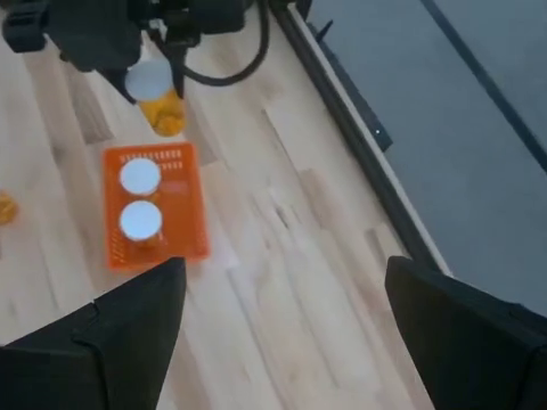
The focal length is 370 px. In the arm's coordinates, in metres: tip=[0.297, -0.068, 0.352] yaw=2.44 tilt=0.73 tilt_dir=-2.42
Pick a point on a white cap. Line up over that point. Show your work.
White cap: pixel (140, 220)
Going straight down, the gripper lands at: (219, 326)
Offset right in the image ~ -0.095 m
Offset up in the image ~ 0.108 m
Image right, in the arm's axes = (cos(yaw), sin(yaw)) = (cos(2.44), sin(2.44)) = (-0.764, 0.645)
Image up, in the arm's axes = (-sin(yaw), cos(yaw)) = (-0.645, -0.764)
Move = offset right * image right + offset up * image up = -0.095 * (-0.764, 0.645) + 0.108 * (-0.645, -0.764) = (0.003, -0.144) m
New position = tip + move = (0.297, -0.068) + (0.003, -0.144) = (0.300, -0.212) m
Distance to move = sqrt(0.003**2 + (-0.144)**2) = 0.144 m
Lined up before the move (within 0.02 m)? 0.144 >= 0.02, so no
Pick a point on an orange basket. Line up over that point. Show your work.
Orange basket: pixel (184, 235)
Going straight down, the gripper lands at: (219, 326)
Offset right in the image ~ -0.050 m
Offset up in the image ~ 0.112 m
Image right, in the arm's axes = (cos(yaw), sin(yaw)) = (cos(2.44), sin(2.44)) = (-0.764, 0.645)
Image up, in the arm's axes = (-sin(yaw), cos(yaw)) = (-0.645, -0.764)
Move = offset right * image right + offset up * image up = -0.050 * (-0.764, 0.645) + 0.112 * (-0.645, -0.764) = (-0.034, -0.118) m
New position = tip + move = (0.297, -0.068) + (-0.034, -0.118) = (0.263, -0.186) m
Distance to move = sqrt((-0.034)**2 + (-0.118)**2) = 0.123 m
Lined up before the move (within 0.02 m)? 0.123 >= 0.02, so no
